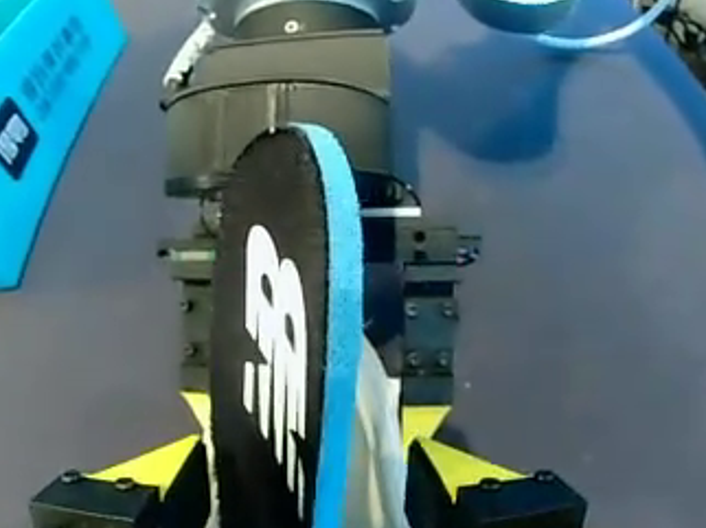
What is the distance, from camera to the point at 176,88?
0.191m

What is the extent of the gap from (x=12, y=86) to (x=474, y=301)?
0.394 m

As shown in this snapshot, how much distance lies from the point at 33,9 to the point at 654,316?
1.813 feet

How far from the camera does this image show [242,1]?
156 mm

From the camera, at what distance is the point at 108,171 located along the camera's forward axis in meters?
0.358

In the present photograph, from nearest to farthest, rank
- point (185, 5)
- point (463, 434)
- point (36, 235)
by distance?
point (463, 434) < point (36, 235) < point (185, 5)

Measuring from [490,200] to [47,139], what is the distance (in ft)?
1.238

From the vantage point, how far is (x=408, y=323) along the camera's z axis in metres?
0.182

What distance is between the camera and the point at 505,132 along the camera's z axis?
334 millimetres

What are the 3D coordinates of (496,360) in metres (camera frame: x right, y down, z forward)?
(0.080, 0.053, 0.245)

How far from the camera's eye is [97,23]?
0.420m

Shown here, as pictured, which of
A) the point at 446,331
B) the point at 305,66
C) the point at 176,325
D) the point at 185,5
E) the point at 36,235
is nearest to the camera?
the point at 305,66

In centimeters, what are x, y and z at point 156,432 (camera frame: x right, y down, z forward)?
(-11.1, 9.8, 23.8)

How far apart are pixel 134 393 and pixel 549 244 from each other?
27.4 cm

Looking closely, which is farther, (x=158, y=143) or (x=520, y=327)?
(x=158, y=143)

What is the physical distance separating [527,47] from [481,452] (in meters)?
0.368

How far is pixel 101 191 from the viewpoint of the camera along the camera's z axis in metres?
0.346

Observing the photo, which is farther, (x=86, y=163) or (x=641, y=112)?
(x=86, y=163)

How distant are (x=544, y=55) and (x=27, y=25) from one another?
18.97 inches

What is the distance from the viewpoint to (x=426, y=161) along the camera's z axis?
32.5 cm

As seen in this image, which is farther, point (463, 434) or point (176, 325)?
point (176, 325)

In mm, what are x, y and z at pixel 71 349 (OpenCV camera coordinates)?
(-190, 59, 270)

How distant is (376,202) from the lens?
0.173m
